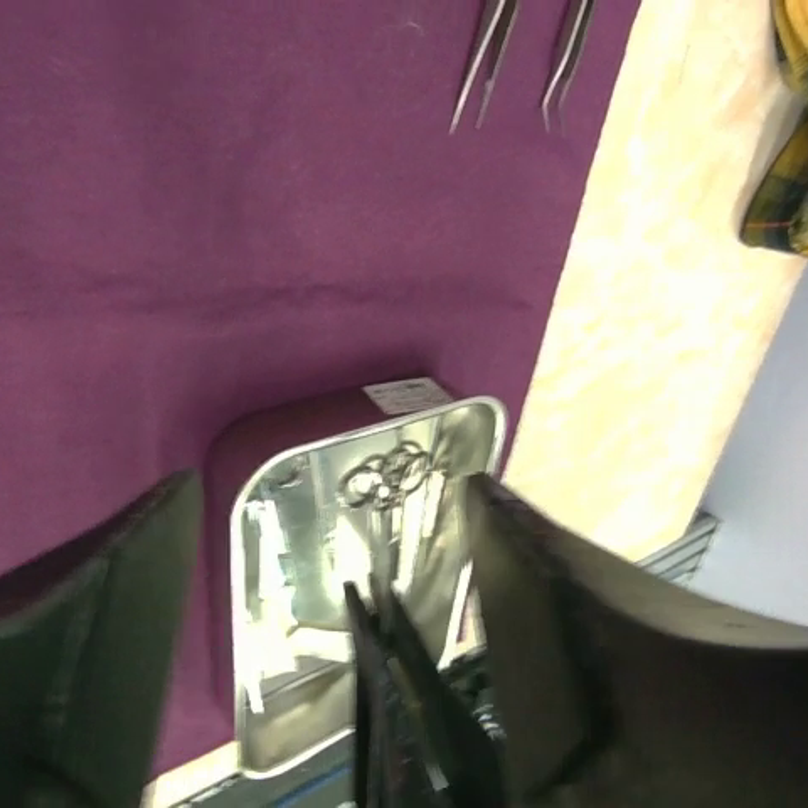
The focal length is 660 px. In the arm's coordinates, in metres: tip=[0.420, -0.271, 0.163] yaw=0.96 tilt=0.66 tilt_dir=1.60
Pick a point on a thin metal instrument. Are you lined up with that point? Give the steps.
Thin metal instrument: pixel (499, 26)
Where the gripper would land if lowered vertically: (138, 306)
Gap right in the image ≈ 0.171 m
Gap up in the image ≈ 0.098 m
Image right, in the arm's axes = (cos(yaw), sin(yaw)) = (cos(0.96), sin(0.96)) = (0.574, 0.819)
Image up, in the arm's axes = (-sin(yaw), cos(yaw)) = (-0.819, 0.574)
Move = gap right · image right + gap up · image up = 0.171 · (0.574, 0.819) + 0.098 · (-0.819, 0.574) = (0.018, 0.196) m
Target = tip + move = (0.420, -0.271) + (0.018, 0.196) = (0.438, -0.075) m
Distance to move = √(0.018² + 0.196²) = 0.197 m
Lined up (within 0.02 m)? 0.197 ≥ 0.02, so no
